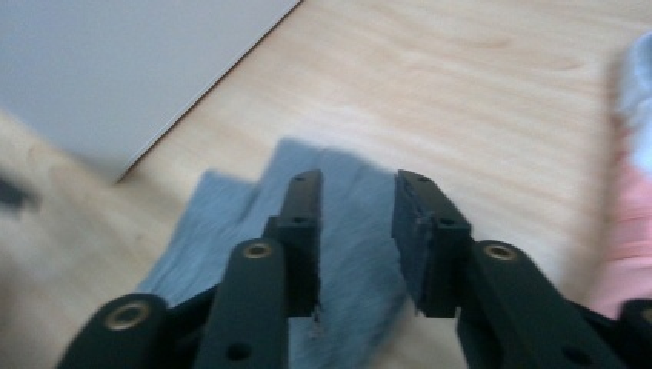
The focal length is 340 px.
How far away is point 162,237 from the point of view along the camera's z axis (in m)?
0.18

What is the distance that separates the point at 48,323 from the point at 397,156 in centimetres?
19.5

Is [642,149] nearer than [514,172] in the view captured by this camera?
Yes

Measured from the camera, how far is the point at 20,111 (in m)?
0.14

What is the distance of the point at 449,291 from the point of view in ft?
0.25

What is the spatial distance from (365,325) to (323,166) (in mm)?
82

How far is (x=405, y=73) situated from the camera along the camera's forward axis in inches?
8.41

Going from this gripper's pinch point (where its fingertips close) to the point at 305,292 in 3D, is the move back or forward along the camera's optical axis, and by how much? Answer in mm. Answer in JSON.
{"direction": "back", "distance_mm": 35}

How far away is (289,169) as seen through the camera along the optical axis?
0.596 feet

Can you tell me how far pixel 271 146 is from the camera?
198 mm

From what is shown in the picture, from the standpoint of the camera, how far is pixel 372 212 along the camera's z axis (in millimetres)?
159

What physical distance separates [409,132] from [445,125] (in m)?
0.02

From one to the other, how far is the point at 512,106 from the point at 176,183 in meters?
0.20

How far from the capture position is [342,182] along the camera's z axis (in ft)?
0.56

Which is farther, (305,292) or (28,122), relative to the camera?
(28,122)

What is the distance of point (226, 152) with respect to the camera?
0.20 meters

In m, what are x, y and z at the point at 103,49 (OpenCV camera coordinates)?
(-0.106, -0.064, 0.159)

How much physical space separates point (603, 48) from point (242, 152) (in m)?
0.23

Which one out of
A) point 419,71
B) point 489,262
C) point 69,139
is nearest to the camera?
point 489,262

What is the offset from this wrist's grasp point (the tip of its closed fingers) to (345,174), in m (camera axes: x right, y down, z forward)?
(0.001, -0.012, 0.062)

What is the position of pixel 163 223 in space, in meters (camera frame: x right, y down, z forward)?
(-0.088, 0.022, 0.181)

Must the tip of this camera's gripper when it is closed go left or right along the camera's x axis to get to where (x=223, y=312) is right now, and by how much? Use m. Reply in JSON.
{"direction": "left", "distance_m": 0.025}

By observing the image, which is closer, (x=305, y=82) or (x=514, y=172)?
(x=514, y=172)

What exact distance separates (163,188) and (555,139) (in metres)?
0.22

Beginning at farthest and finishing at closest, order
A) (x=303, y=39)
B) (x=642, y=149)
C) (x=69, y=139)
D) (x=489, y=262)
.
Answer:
(x=303, y=39) → (x=69, y=139) → (x=642, y=149) → (x=489, y=262)

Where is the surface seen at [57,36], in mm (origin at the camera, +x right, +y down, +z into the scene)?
(-114, -63, 142)

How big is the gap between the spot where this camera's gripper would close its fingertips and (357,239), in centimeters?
4.5
